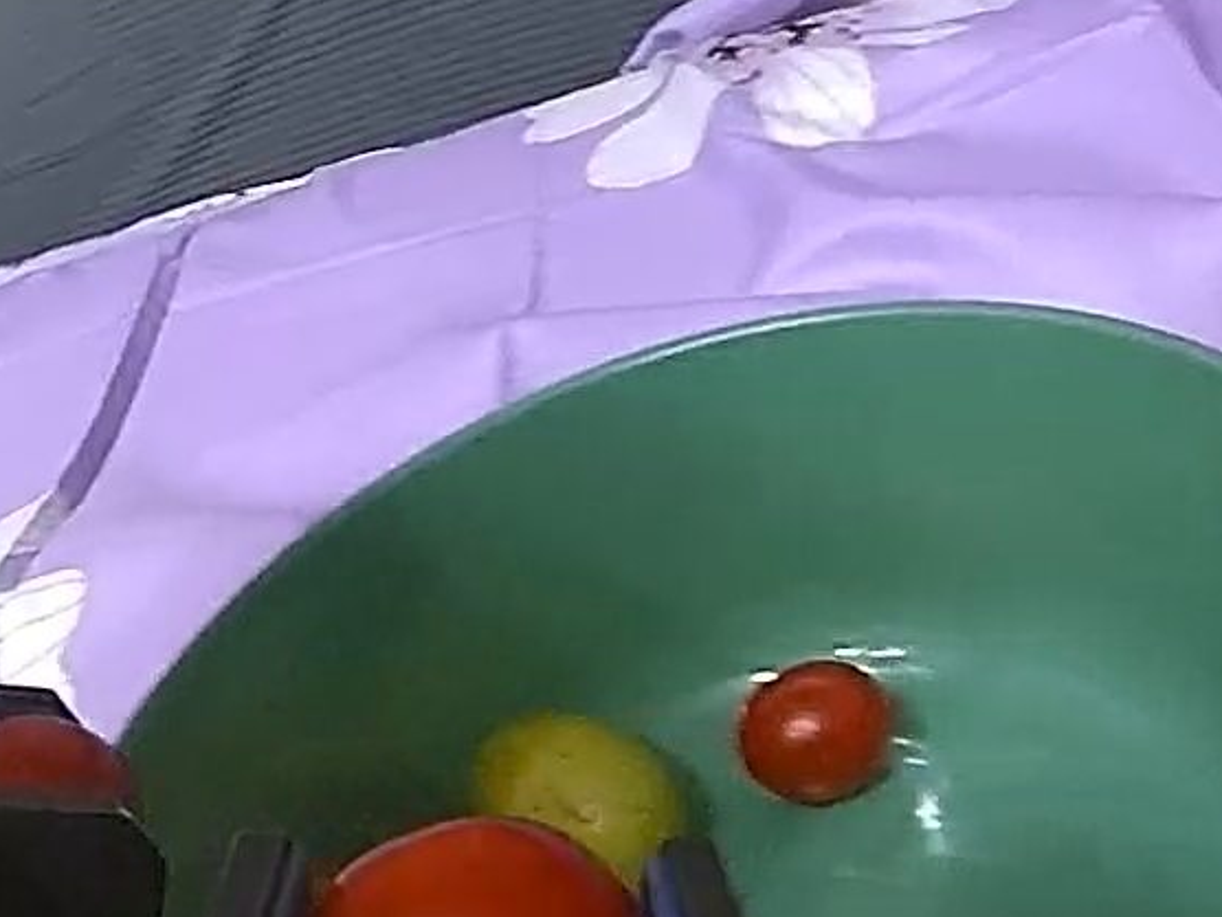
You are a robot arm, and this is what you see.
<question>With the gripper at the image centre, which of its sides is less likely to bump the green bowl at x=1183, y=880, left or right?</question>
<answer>Left.</answer>
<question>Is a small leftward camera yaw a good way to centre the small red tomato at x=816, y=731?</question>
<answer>No.</answer>
